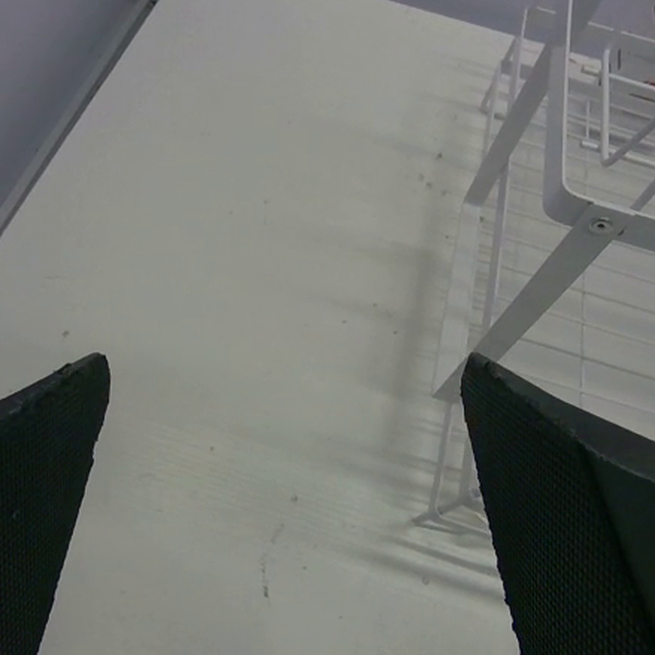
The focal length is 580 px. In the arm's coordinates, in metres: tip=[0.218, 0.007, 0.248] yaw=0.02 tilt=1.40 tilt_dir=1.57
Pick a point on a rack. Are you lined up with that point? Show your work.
Rack: at (628, 223)
Where the gripper would land if lowered straight down: (253, 549)
Offset right in the image ≈ 0.108 m
Offset up in the image ≈ 0.059 m
Image right, in the arm's axes = (cos(yaw), sin(yaw)) = (cos(0.02), sin(0.02)) = (1.000, 0.020)
Image up, in the arm's axes = (-sin(yaw), cos(yaw)) = (-0.020, 1.000)
Move = offset right × image right + offset up × image up = 0.108 × (1.000, 0.020) + 0.059 × (-0.020, 1.000) = (0.107, 0.061) m
Target = tip + move = (0.218, 0.007) + (0.107, 0.061) = (0.325, 0.068) m
Length of the move = √(0.107² + 0.061²) = 0.123 m
Lined up (within 0.02 m)? 0.123 ≥ 0.02, so no
